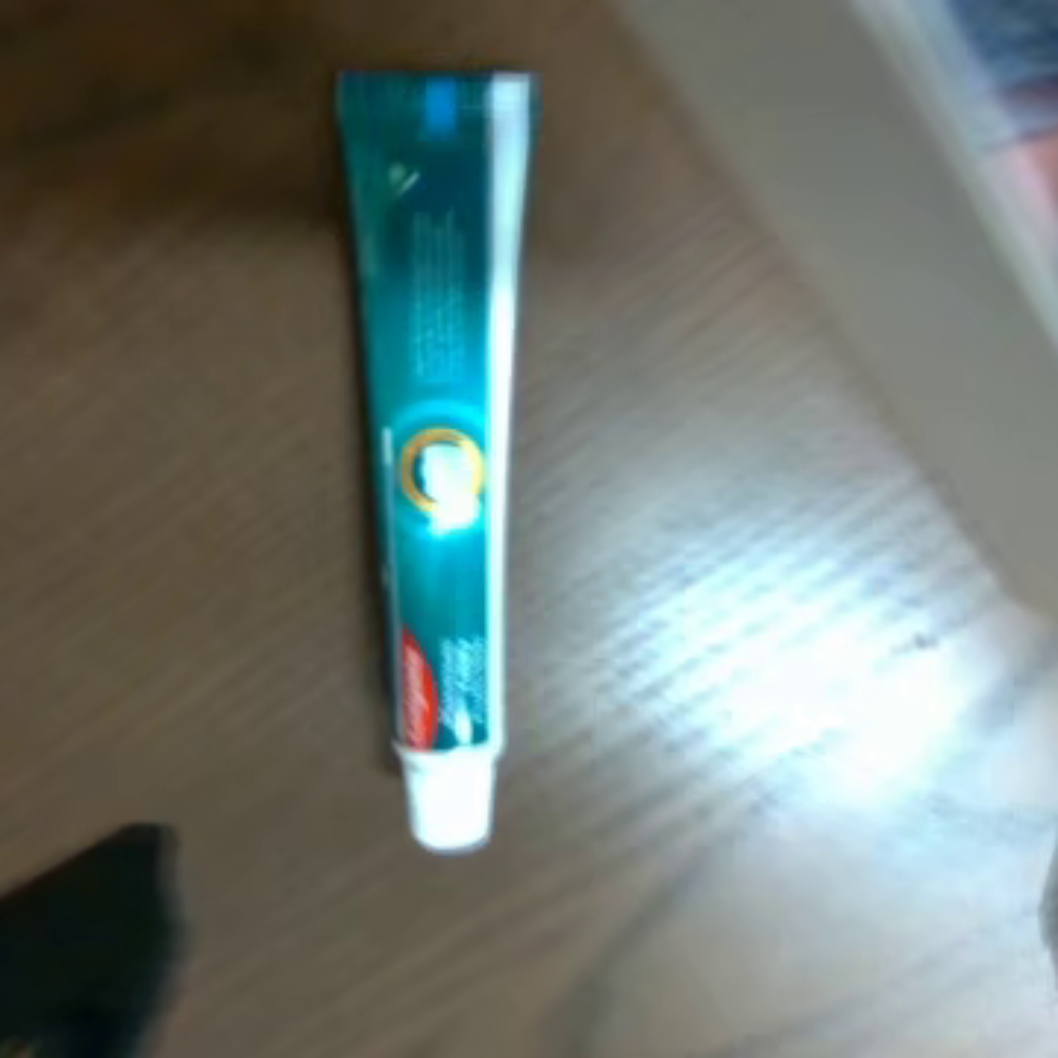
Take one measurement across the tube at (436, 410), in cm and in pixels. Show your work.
True size ~ 14.7 cm
Opposite edges: (436, 74), (436, 850)
Size in pixels = 850 - 74 = 776 px
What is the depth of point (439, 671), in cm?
18.0
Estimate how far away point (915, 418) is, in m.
0.20
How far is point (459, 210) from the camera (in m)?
0.17
